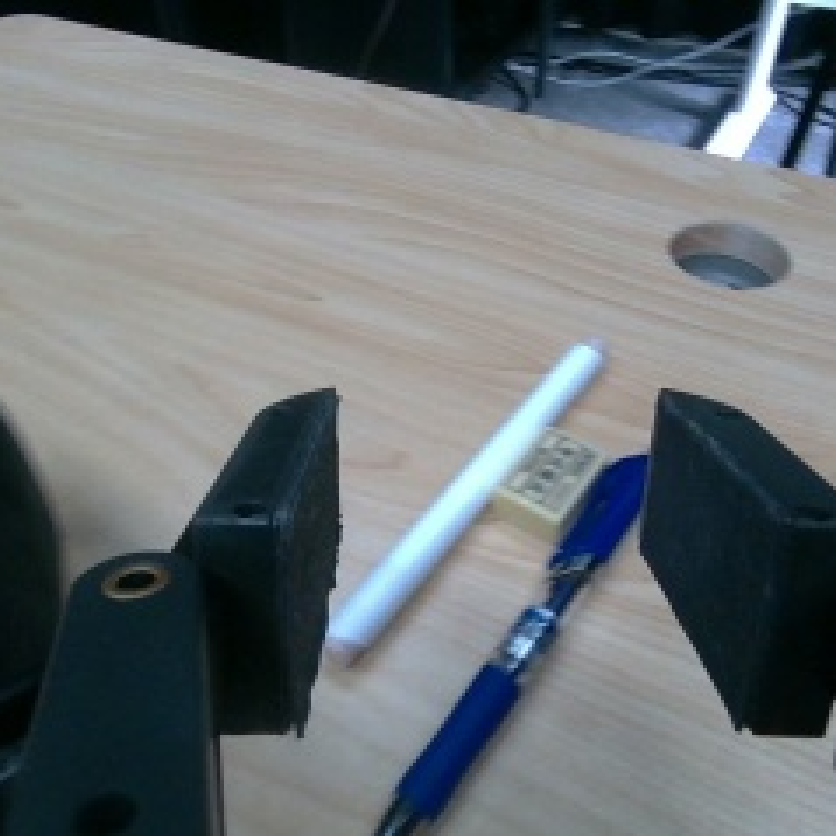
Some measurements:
If the white pen at (397, 578) drifted to the right in the image and the small yellowish eraser at (540, 494) didn't move, would the two get closer horizontally? Answer in JSON.
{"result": "yes"}

Which side of the photo is the blue pen at (613, 505) not on, left or right? Answer in JSON.
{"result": "left"}

A person faces the camera. To push the small yellowish eraser at (540, 494) toward the white pen at (397, 578), which way should they slide it, their left or right? Answer in JSON.
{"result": "right"}

To move the blue pen at (613, 505) toward the middle of the image, do I slide it right or left? Answer in JSON.
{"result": "left"}

